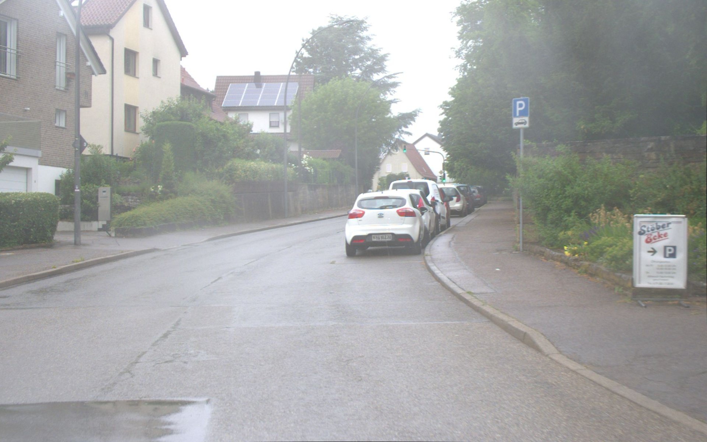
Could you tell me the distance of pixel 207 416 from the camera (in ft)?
28.8

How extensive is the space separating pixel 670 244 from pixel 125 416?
327 inches

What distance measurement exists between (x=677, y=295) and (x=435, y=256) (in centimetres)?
1039

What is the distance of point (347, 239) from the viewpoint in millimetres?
28663

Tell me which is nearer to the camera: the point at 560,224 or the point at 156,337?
the point at 156,337

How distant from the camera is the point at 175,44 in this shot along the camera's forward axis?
67801 mm

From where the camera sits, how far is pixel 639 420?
8.50 metres

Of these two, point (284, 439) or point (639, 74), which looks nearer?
point (284, 439)

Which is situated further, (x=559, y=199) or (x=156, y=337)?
(x=559, y=199)

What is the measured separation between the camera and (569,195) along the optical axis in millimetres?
23524

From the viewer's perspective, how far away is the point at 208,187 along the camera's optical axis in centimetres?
5109

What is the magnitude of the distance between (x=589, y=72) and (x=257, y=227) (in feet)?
67.7

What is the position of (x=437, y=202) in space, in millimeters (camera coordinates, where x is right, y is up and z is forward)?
(2301, 381, 33701)

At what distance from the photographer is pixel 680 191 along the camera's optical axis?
72.8 ft

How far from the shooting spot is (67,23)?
164 ft

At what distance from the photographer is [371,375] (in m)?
10.7

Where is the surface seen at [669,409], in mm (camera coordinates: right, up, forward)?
(2182, -1308, 8631)

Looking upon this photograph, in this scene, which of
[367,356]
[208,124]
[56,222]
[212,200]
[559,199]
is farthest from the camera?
[208,124]

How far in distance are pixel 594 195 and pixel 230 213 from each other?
2932 cm

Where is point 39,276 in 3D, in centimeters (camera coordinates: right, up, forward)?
(-566, -108, 2290)

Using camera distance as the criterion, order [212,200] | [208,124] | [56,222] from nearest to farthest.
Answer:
1. [56,222]
2. [212,200]
3. [208,124]

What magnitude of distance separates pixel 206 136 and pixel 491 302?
4032 centimetres

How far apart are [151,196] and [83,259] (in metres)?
25.2
